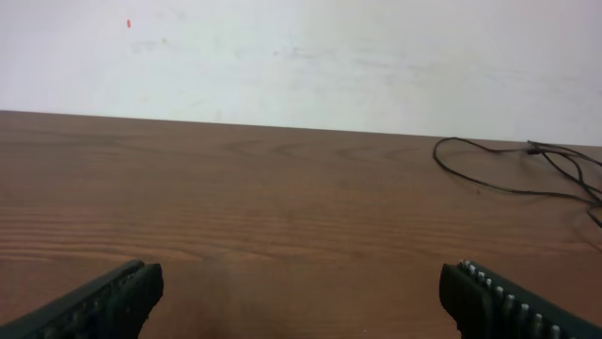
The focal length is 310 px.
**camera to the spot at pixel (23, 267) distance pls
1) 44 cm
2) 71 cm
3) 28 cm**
3

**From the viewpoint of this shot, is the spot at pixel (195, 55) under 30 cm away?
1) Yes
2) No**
2

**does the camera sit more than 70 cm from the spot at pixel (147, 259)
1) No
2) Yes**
1

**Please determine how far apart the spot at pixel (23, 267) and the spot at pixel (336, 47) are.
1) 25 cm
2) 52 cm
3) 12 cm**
2

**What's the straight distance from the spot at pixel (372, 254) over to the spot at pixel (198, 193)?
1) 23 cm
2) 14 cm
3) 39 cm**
1

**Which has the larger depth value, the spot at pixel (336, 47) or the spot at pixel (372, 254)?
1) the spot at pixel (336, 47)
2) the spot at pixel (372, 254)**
1

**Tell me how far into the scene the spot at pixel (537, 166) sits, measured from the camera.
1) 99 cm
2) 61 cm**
2

